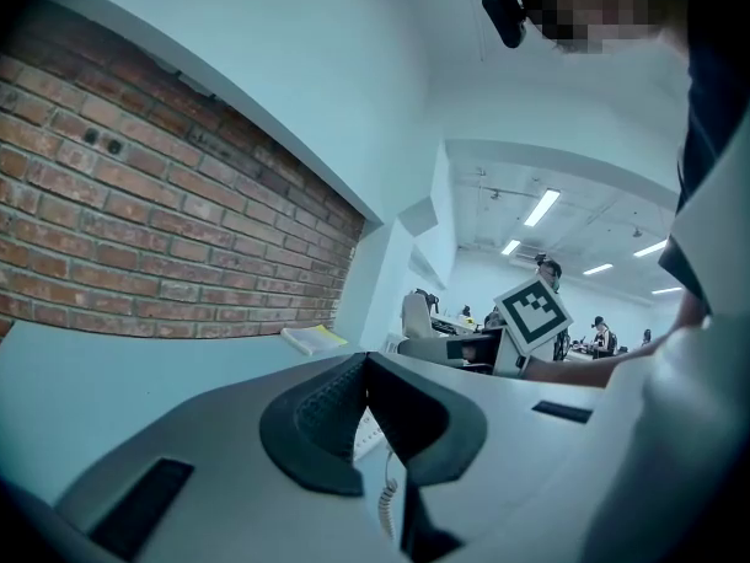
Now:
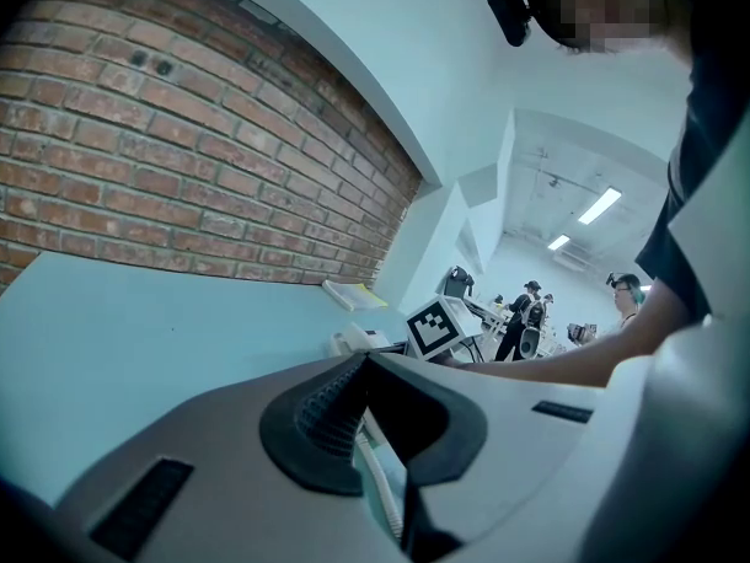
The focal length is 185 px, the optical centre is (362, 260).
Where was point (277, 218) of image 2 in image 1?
[228, 278]
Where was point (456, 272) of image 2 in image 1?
[418, 294]
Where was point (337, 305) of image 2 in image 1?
[296, 351]
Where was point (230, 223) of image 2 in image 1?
[185, 288]
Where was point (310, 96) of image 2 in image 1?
[248, 163]
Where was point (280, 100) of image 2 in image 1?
[221, 170]
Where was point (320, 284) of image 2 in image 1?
[278, 333]
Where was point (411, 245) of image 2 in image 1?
[362, 281]
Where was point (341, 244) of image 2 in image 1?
[293, 292]
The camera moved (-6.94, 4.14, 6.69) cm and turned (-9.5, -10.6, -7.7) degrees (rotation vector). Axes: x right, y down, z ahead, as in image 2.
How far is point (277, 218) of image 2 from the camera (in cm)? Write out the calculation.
Same point in image 1: (228, 278)
Lens distortion: too large to triangulate
Depth by eye ≈ 51.9 cm
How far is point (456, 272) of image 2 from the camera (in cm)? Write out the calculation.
Same point in image 1: (418, 294)
Lens distortion: small
Corrected for the turn = (418, 294) rotated by (9.5, 10.6, 7.7) degrees = (453, 274)
Disparity in x = 453 - 456 = -3 px, too small to triangulate
Depth by eye ≈ 218.8 cm
